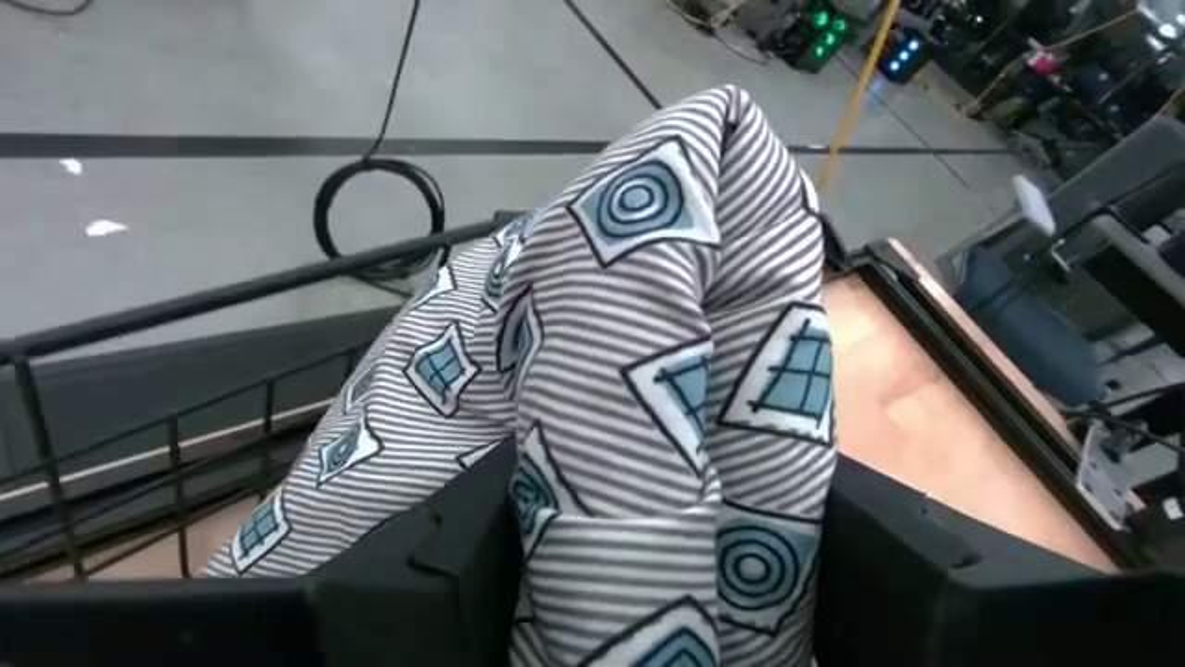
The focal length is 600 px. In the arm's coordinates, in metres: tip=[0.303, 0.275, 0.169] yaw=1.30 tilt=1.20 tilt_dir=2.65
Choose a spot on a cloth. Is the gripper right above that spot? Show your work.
Cloth: at (615, 336)
Where the gripper would land: (653, 444)
Error right in the image ≈ -0.026 m
Error up in the image ≈ -0.012 m (measured parallel to the ground, though from here the point appears above the landing spot)
Image right, in the arm's axes = (cos(yaw), sin(yaw)) = (cos(1.30), sin(1.30)) = (0.267, 0.964)
Image up, in the arm's axes = (-sin(yaw), cos(yaw)) = (-0.964, 0.267)
Move = error right × image right + error up × image up = -0.026 × (0.267, 0.964) + (-0.012) × (-0.964, 0.267) = (0.005, -0.028) m
Target = tip + move = (0.303, 0.275) + (0.005, -0.028) = (0.308, 0.247) m
Length of the move = √(0.005² + (-0.028)²) = 0.028 m
Lined up (within 0.02 m)? 0.028 ≥ 0.02, so no
